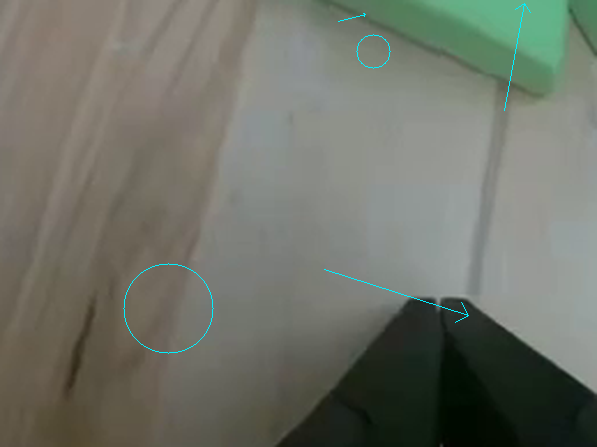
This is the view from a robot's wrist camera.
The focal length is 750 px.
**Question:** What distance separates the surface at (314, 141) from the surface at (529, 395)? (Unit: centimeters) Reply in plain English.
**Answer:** roughly 6.0cm

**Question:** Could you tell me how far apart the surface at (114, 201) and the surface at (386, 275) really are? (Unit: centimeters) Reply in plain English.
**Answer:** I get 4.4cm.

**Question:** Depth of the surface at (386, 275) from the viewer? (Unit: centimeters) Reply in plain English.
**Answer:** The camera is 12.3cm from the surface at (386, 275).

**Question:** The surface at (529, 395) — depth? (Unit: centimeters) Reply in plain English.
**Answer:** Estimated at 7.3cm.

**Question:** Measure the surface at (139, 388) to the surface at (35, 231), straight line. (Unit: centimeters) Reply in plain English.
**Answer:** Approximately 2.6cm.

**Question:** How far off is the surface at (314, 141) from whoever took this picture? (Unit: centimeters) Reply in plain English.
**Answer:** I'd estimate 12.1cm.

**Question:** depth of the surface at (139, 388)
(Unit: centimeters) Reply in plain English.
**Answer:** The depth is 10.7cm.

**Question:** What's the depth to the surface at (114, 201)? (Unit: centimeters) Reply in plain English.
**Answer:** 10.9cm from the camera.

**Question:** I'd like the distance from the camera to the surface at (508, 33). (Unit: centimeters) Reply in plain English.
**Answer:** Roughly 12.3cm.

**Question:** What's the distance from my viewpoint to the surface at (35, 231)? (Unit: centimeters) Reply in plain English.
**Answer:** Somewhere near 10.5cm.

